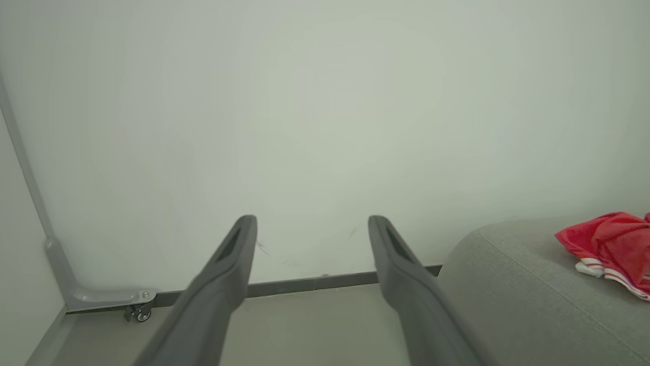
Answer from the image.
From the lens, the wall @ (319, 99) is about 663 millimetres away.
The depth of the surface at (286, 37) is 603 millimetres.
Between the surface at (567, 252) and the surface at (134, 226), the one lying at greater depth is the surface at (134, 226).
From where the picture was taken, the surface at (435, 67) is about 689 millimetres away.
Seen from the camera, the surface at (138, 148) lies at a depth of 611 millimetres.
